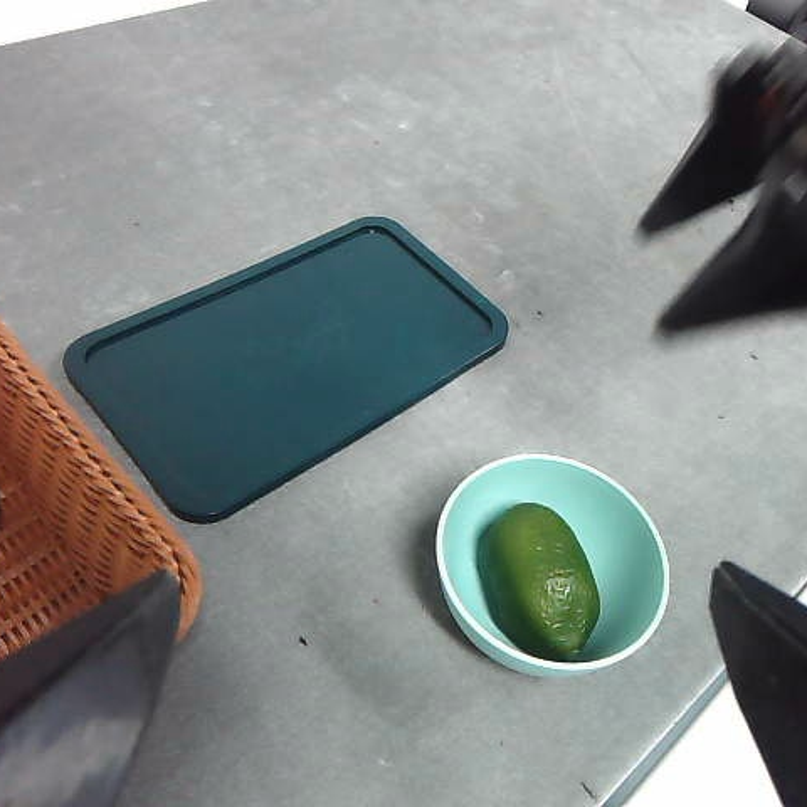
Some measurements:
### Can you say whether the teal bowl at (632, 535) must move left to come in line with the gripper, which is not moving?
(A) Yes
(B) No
A

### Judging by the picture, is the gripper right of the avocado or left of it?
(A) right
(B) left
B

